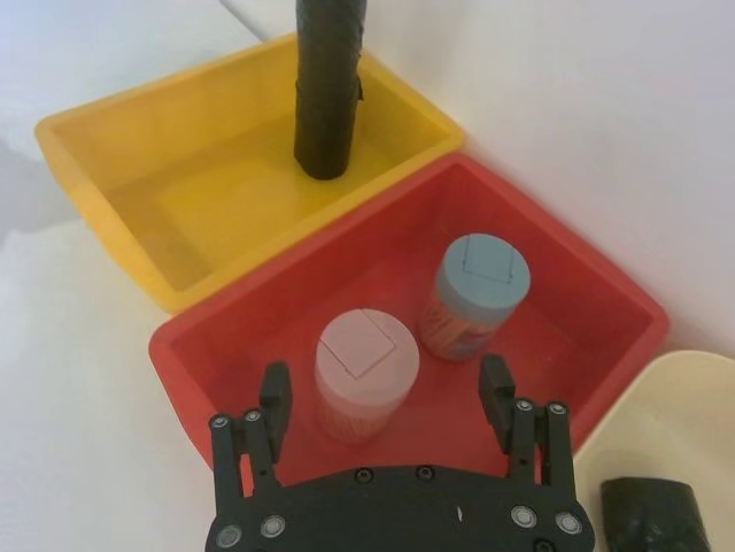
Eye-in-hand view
Question: Compute the depth of the spot at (163,231) in camera coordinates.
Answer: approximately 33.0 cm

Question: Compute the depth of the spot at (89,167) in camera coordinates.
Answer: approximately 31.7 cm

Question: Compute the depth of the spot at (163,434) in camera coordinates.
Answer: approximately 26.0 cm

Question: Compute the depth of the spot at (261,56) in camera coordinates.
Answer: approximately 35.0 cm

Question: Compute the depth of the spot at (157,171) in camera coordinates.
Answer: approximately 35.7 cm

Question: Compute the depth of the spot at (372,268) in camera coordinates.
Answer: approximately 33.2 cm

Question: What is the Euclidean distance between the spot at (372,268) and the spot at (89,167)?
Answer: approximately 21.4 cm

Question: i need the depth for the spot at (487,223)
Answer: approximately 32.2 cm

